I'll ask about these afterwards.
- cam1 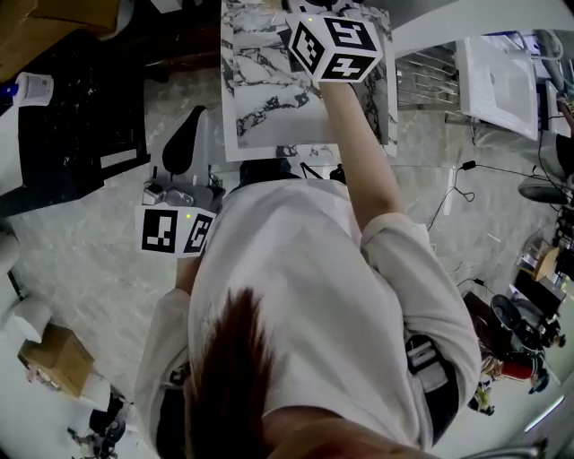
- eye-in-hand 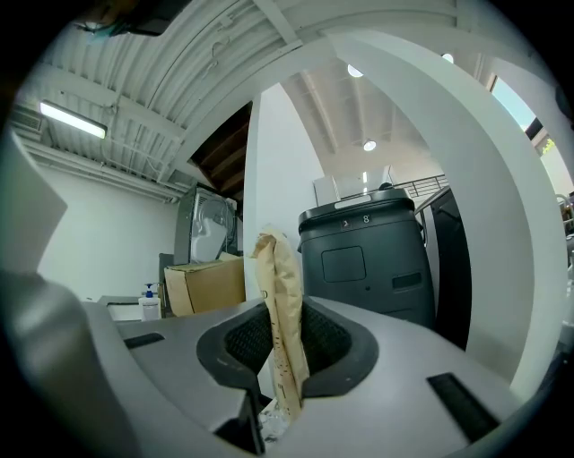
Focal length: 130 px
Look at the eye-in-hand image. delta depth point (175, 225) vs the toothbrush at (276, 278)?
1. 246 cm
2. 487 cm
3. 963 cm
1

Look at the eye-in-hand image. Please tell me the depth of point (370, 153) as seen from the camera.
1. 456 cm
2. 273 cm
1

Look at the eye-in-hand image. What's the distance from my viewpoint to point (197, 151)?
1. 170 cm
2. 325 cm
1

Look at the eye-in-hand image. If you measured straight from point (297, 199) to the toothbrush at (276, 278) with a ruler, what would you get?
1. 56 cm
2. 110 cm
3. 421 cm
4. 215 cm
2

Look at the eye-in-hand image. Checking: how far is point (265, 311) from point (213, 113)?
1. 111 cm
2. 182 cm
2

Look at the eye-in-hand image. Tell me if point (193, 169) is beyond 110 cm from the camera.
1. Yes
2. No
1

